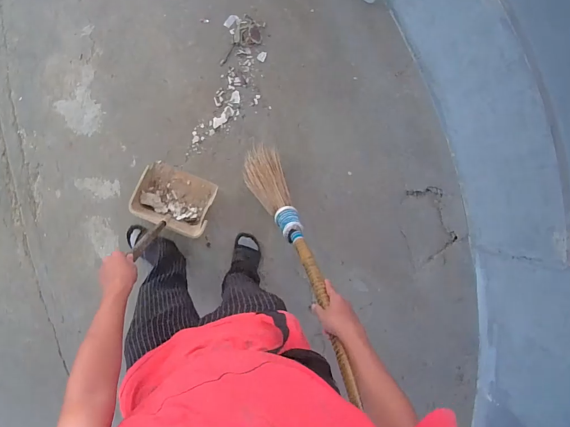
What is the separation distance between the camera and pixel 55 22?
1.143 m

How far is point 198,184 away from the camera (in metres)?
1.241

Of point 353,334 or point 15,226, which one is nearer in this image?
point 353,334

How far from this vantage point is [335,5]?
140.0 centimetres

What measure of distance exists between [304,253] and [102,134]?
0.996m

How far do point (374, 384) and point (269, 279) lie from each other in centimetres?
93.3

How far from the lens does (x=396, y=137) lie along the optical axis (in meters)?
1.489

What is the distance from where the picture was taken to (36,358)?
3.992ft

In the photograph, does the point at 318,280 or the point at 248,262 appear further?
the point at 248,262

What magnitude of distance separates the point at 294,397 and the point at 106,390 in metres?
0.238

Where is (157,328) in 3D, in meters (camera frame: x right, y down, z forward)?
(-0.244, 0.232, 0.627)

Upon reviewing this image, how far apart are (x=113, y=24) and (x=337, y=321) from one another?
142.8 cm

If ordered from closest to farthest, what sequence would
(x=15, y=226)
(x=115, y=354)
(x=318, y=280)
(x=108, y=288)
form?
(x=115, y=354) → (x=108, y=288) → (x=318, y=280) → (x=15, y=226)

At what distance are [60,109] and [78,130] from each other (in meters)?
0.137

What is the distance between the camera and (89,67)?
120.9 centimetres

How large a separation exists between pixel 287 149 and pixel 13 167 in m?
1.230

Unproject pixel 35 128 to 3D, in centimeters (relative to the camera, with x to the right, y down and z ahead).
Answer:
(-106.5, -38.0, 118.3)

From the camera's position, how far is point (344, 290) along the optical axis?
146.4cm

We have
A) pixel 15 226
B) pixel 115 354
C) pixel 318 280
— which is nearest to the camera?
pixel 115 354

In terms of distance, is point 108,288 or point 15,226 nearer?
point 108,288

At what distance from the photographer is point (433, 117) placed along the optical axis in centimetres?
149.0

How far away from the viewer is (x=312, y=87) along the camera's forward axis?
1425 mm

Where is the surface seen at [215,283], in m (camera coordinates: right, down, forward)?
(-0.277, 0.288, 1.378)
